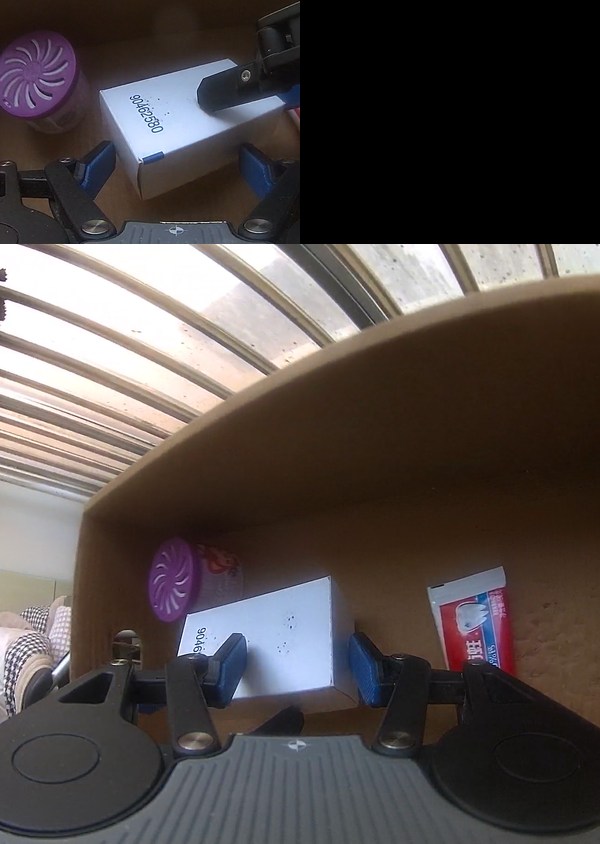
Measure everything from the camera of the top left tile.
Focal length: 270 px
**Question:** From where this photo was taken, how far away is the purple-lidded jar near (39, 84)?
**Answer:** 6.4 inches

**Question:** From where this photo was taken, how far away is the spot at (6, 78)?
**Answer:** 6.5 inches

**Question:** From where this photo was taken, how far away is the spot at (175, 66)?
**Answer:** 8.3 inches

**Question:** From where this photo was taken, how far away is the spot at (54, 145)?
**Answer:** 7.7 inches

**Question:** From where this photo was taken, how far away is the spot at (6, 175)?
**Answer:** 3.4 inches

**Question:** From where this photo was taken, how far away is the spot at (229, 169)?
**Answer:** 7.2 inches

**Question:** What's the spatial distance between the spot at (200, 135) and the spot at (229, 169)?
**Answer:** 3.0 inches

